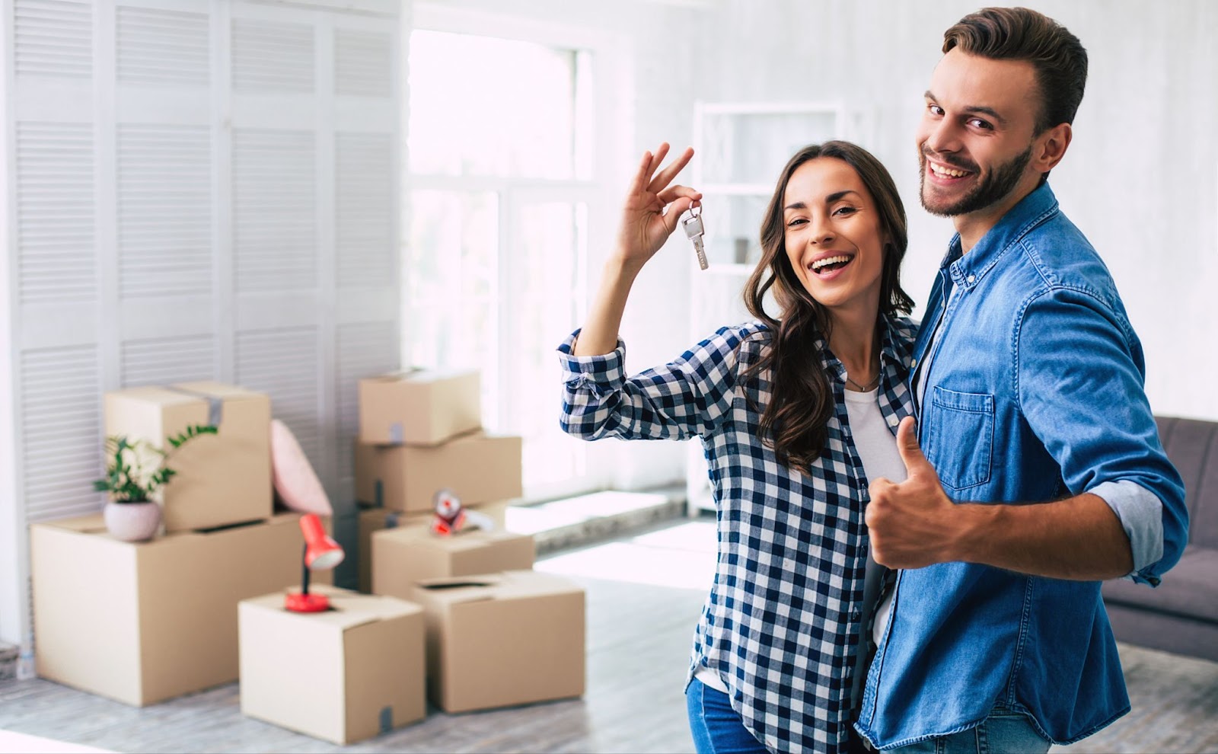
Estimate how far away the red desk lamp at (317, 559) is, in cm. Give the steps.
Edges: (319, 515), (301, 613)
Physical size ≈ 29.0 cm
Size in pixels = √((319 − 301)² + (613 − 515)²) = 100 px
Focal length ≈ 1260 px
Depth = focal length × physical size / size in pixels = 1260 × 29.0 / 100 = 365.4 cm
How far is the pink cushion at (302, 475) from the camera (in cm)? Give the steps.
Edges: (273, 419), (326, 517)
Physical size ≈ 37.9 cm
Size in pixels = √((326 − 273)² + (517 − 419)²) = 111 px
Depth = focal length × physical size / size in pixels = 1260 × 37.9 / 111 = 430.2 cm
